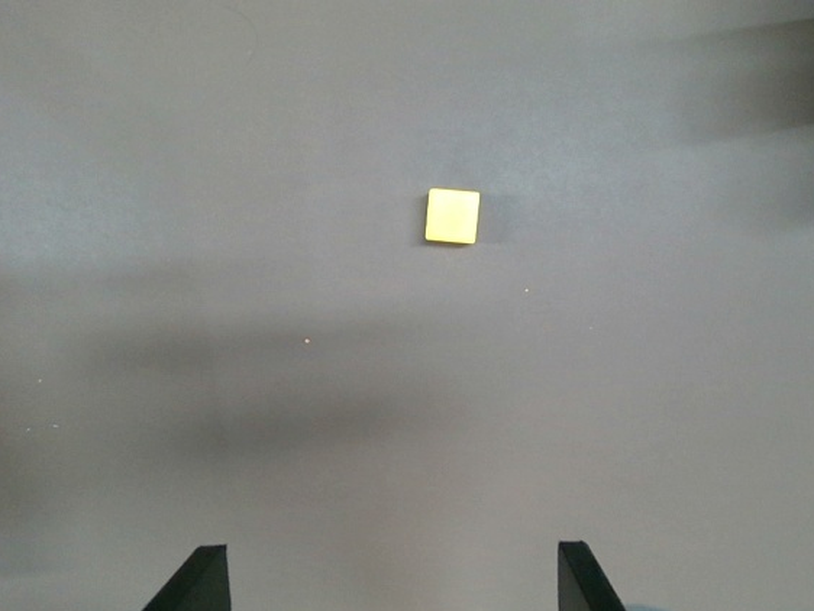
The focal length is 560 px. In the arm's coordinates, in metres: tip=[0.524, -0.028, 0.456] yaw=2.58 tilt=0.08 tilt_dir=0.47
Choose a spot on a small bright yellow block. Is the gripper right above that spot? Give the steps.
Small bright yellow block: pixel (451, 209)
Where the gripper would land: (433, 327)
Gap right in the picture ≈ 0.019 m
Gap up in the picture ≈ 0.123 m
Picture right, in the arm's axes = (cos(yaw), sin(yaw)) = (cos(2.58), sin(2.58)) = (-0.846, 0.533)
Picture up, in the arm's axes = (-sin(yaw), cos(yaw)) = (-0.533, -0.846)
Move = gap right × picture right + gap up × picture up = 0.019 × (-0.846, 0.533) + 0.123 × (-0.533, -0.846) = (-0.082, -0.094) m
New position = tip + move = (0.524, -0.028) + (-0.082, -0.094) = (0.442, -0.122) m
Distance to move = √((-0.082)² + (-0.094)²) = 0.125 m
Lined up (within 0.02 m)? 0.125 ≥ 0.02, so no
